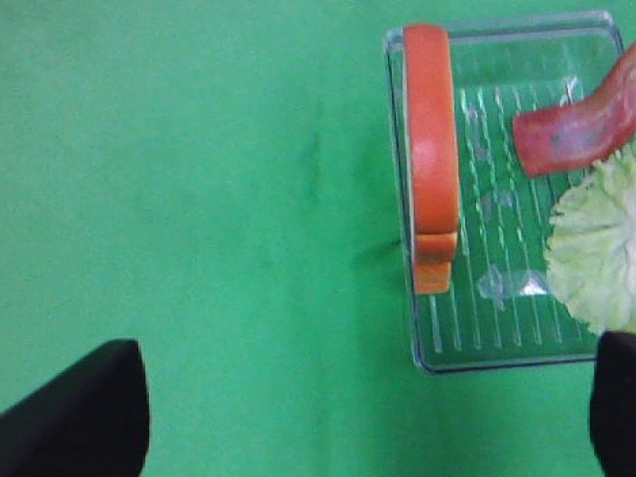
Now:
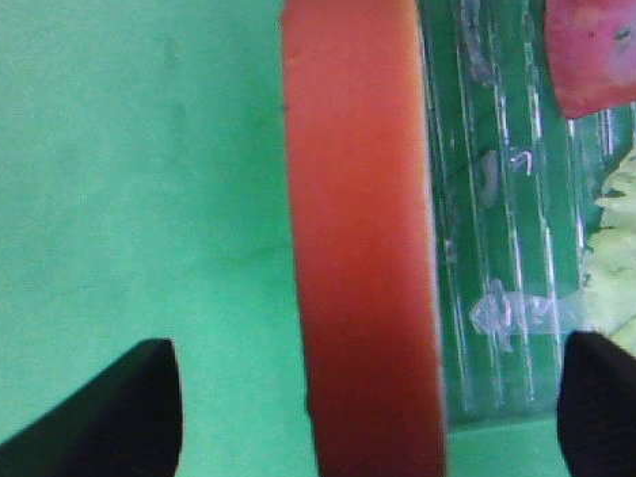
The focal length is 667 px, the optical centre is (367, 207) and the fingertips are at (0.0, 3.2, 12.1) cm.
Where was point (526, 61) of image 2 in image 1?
[505, 149]
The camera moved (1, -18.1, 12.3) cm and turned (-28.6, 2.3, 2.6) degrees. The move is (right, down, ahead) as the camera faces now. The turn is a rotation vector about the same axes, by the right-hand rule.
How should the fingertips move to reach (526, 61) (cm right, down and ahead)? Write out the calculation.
Match in image 1: (505, 149)
Lens distortion: small
Corrected for the turn = (505, 149) rotated by (28.6, -2.3, -2.6) degrees = (489, -241)
Shift in y = -241 - 61 = -302 px
Pixels from centre = -241 - 207 = -448 px
Depth = (focal length × move down - pixels from centre × move ahead) / shift = (667 × (-18.1) - (-448) × 12.3) / (-302) = (-12072.7 - (-5510.4)) / (-302) = -6562.3 / (-302) = 21.7 cm
Right of the camera = (x - centre x) × depth / focal length = (526 - 367) × 21.7 / 667 = 5.2 cm
Down from the camera = (y - centre y) × depth / focal length = (61 - 207) × 21.7 / 667 = -4.7 cm
Offset = (right, down, depth) - fingertips = (5.2, -4.7, 21.7) - (0.0, 3.2, 12.1) = (5.2, -7.9, 9.6) cm
Would closing now pinch that exact spot? no
